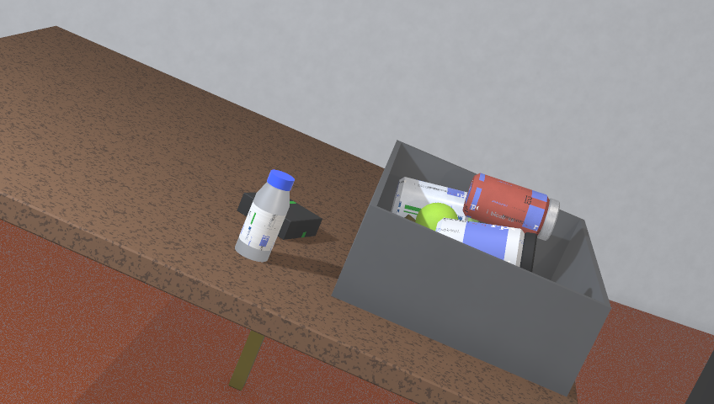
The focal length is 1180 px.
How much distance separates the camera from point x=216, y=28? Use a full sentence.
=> From the lens, point x=216, y=28 is about 482cm away.
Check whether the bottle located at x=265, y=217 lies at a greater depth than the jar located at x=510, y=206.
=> nope
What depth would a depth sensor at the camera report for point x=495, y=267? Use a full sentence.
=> From where the picture was taken, point x=495, y=267 is about 135cm away.
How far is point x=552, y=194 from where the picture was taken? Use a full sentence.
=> The camera's distance to point x=552, y=194 comes out to 530cm.
